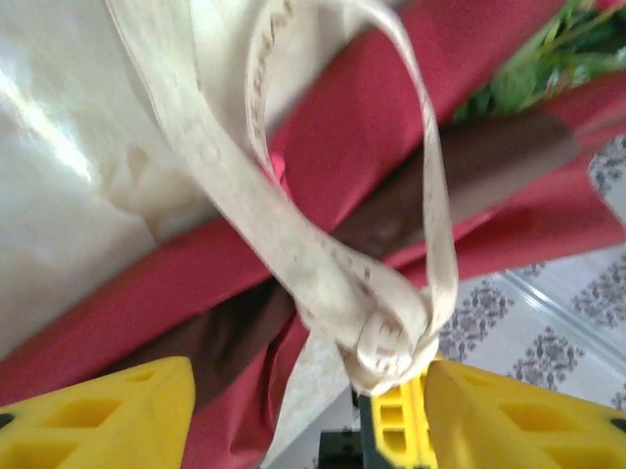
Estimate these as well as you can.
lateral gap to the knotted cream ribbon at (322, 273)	0.2 inches to the right
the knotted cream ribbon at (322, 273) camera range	5.6 inches
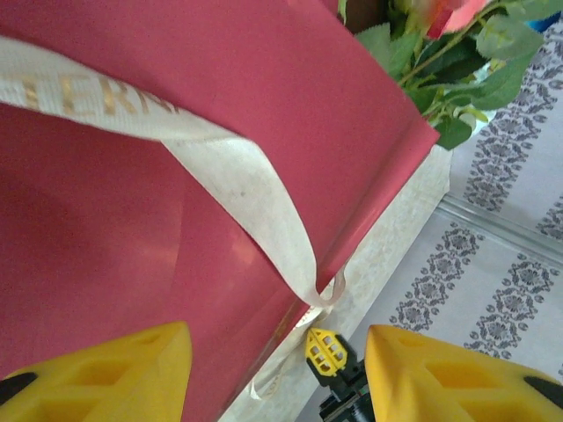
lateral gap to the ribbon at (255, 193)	0.4 inches to the left
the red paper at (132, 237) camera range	4.6 inches
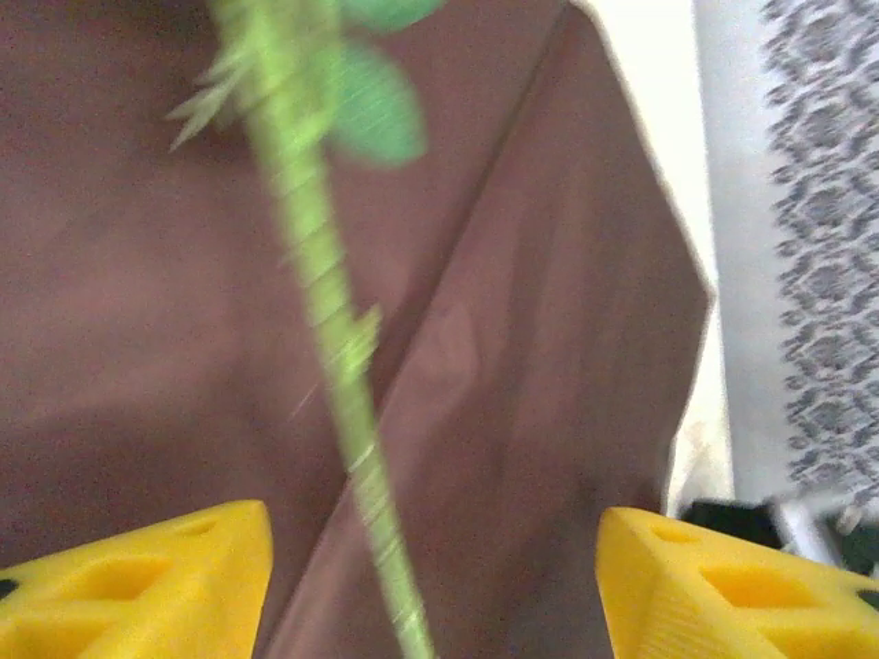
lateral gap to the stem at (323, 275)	1.4 inches to the left
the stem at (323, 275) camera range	6.6 inches
